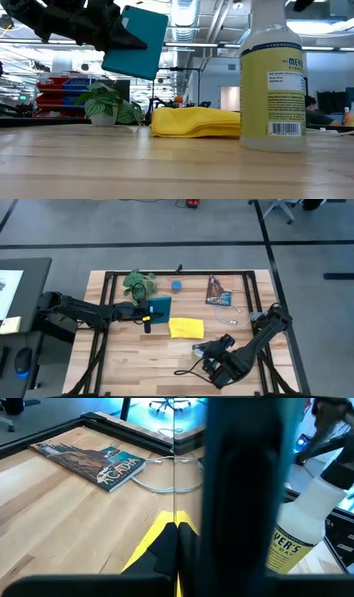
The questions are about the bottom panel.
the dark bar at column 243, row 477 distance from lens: 1.7 inches
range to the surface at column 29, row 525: 11.4 inches
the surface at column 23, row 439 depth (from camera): 17.1 inches
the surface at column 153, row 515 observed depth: 15.7 inches
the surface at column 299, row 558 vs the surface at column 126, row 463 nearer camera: the surface at column 299, row 558
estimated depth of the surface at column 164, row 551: 2.9 inches
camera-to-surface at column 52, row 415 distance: 102.2 inches
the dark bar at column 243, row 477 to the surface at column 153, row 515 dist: 14.3 inches
